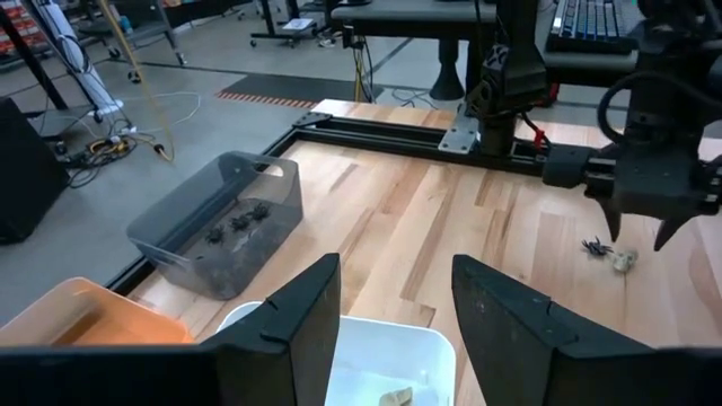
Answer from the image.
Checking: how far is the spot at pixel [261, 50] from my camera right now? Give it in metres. approximately 4.162 metres
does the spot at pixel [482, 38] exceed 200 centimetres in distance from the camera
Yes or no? no
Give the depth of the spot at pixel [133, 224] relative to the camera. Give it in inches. approximately 16.9 inches
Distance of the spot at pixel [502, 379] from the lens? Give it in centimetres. approximately 7.5 centimetres
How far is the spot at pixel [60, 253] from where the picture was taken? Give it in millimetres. approximately 1836 millimetres
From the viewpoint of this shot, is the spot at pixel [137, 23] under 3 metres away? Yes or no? no
